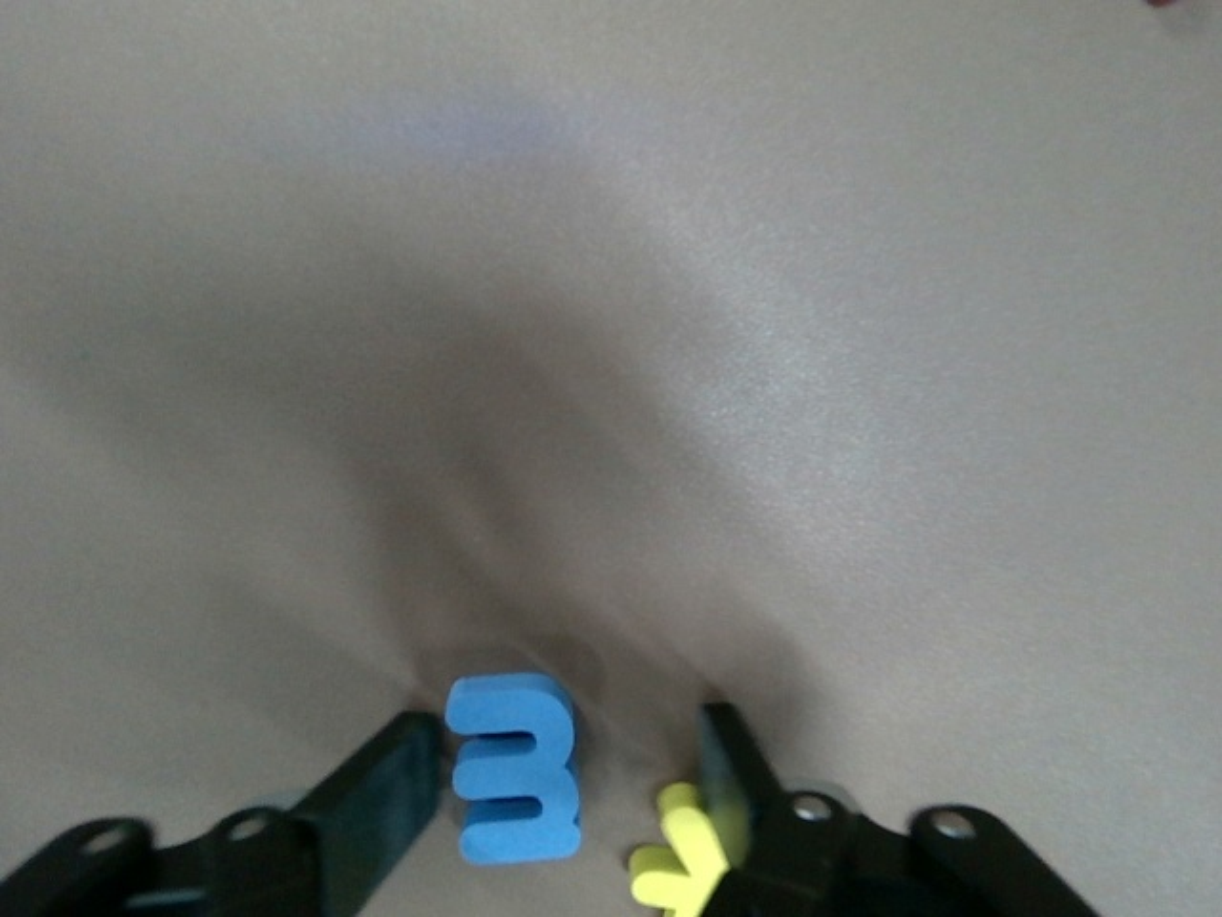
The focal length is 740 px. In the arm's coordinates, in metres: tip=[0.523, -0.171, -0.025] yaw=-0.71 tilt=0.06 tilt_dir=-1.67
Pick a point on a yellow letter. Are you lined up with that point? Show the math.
Yellow letter: pixel (680, 862)
Where the gripper would land: (567, 730)
Gap right in the image ≈ 0.023 m
Gap up in the image ≈ -0.019 m
Image right, in the arm's axes = (cos(yaw), sin(yaw)) = (cos(-0.71), sin(-0.71)) = (0.758, -0.652)
Image up, in the arm's axes = (-sin(yaw), cos(yaw)) = (0.652, 0.758)
Move = gap right * image right + gap up * image up = 0.023 * (0.758, -0.652) + (-0.019) * (0.652, 0.758) = (0.005, -0.029) m
New position = tip + move = (0.523, -0.171) + (0.005, -0.029) = (0.528, -0.200) m
Distance to move = sqrt(0.005^2 + (-0.029)^2) = 0.029 m
Lined up (within 0.02 m)? 0.029 >= 0.02, so no
